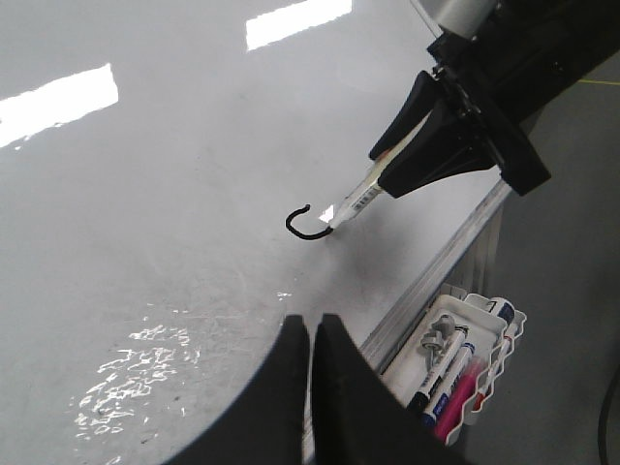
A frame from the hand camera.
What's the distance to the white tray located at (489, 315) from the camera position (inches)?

Close to 23.1 in.

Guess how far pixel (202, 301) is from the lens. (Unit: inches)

The depth is 11.5 in.

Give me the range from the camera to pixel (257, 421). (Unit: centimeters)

Close to 6.9 cm.

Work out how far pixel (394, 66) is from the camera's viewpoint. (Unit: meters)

Its depth is about 0.512 m.

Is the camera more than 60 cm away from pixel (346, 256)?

no

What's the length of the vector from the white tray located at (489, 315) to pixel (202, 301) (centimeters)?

~41.6 cm

